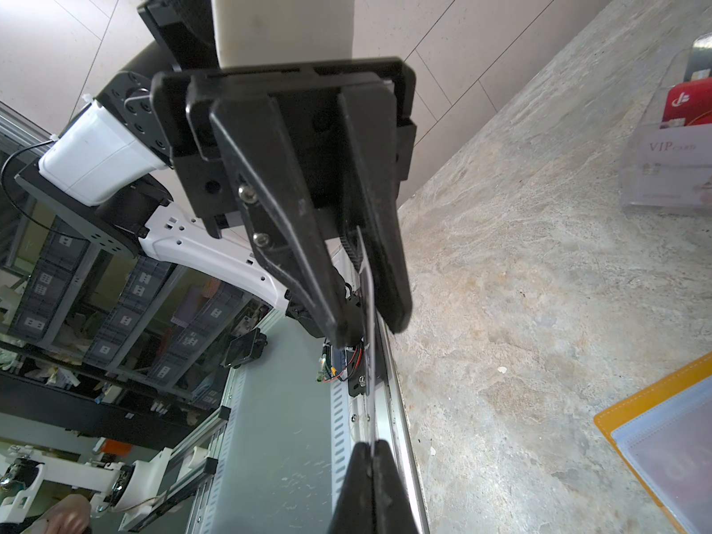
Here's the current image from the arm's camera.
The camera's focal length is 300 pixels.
**Question:** Of the surface at (495, 473) and the surface at (588, 63), which one is farther from the camera?
**Answer:** The surface at (588, 63)

**Question:** Which lies at the greater depth: the surface at (163, 470) or the white card located at (693, 148)?
**Answer:** The surface at (163, 470)

**Question:** What is the distance between the surface at (282, 428) and the surface at (588, 63), measured point to point? Answer in inches.
**Answer:** 28.8 in

**Question:** What is the direct line distance between the white card located at (693, 148) and the surface at (487, 371)? Answer in inches.
**Answer:** 9.8 in

